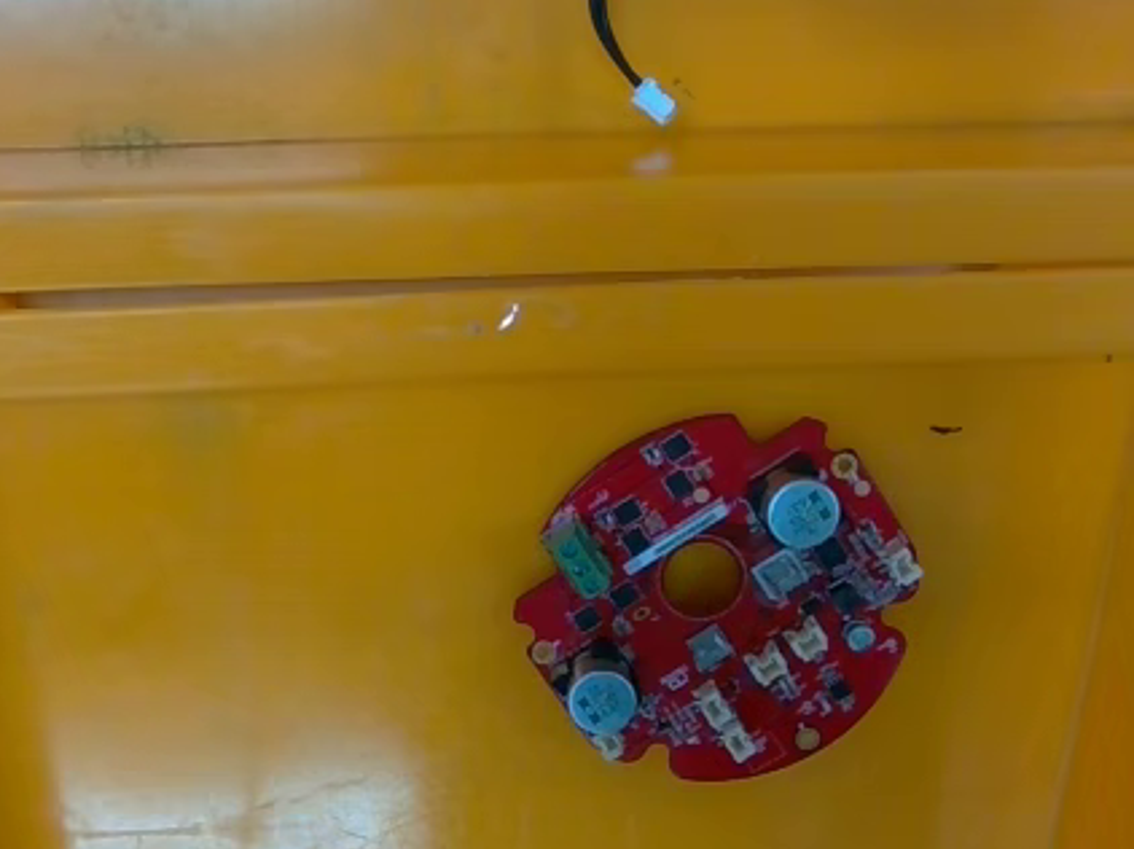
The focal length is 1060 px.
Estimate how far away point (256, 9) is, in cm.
21.6
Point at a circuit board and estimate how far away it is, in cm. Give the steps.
Position in the image: (804, 640)
Endpoints: (561, 702), (881, 494)
Apparent size = √((881 - 561)² + (702 - 494)²) = 382 px
Physical size ≈ 8.9 cm
Distance = focal length × physical size / apparent size = 1060 × 8.9 / 382 = 24.7 cm
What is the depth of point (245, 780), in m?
0.279
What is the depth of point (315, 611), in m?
0.262
